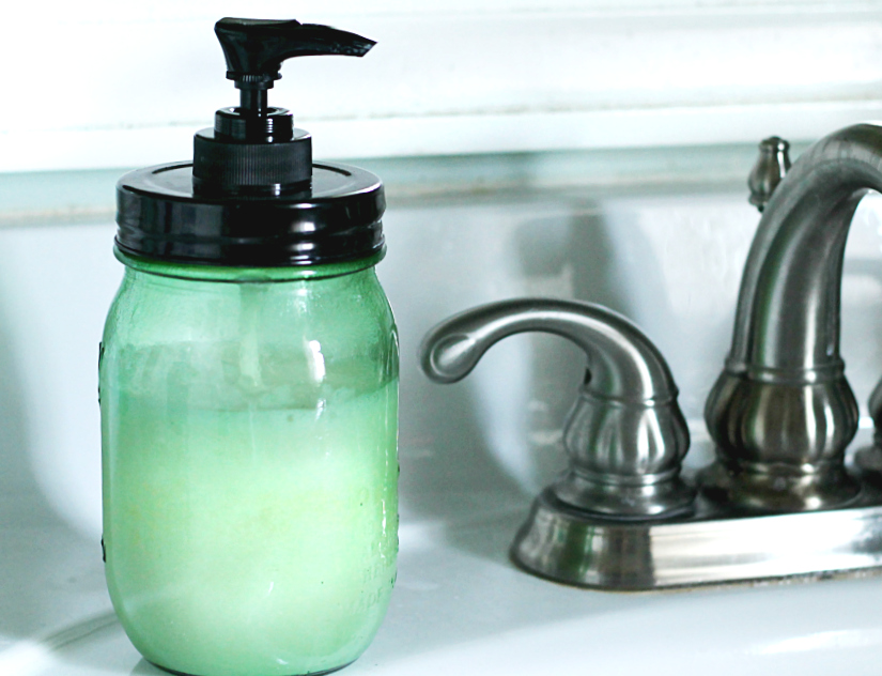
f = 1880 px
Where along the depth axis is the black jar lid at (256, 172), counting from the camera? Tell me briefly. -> Roughly 0.496 meters.
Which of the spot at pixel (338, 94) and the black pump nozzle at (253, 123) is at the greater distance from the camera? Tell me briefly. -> Farther: the spot at pixel (338, 94)
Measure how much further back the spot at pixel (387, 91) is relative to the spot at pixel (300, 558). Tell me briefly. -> 0.137 meters more distance.
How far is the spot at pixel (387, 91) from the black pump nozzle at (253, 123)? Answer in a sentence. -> It's about 0.160 meters.
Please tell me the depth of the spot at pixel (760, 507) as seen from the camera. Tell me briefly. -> Approximately 0.613 meters.
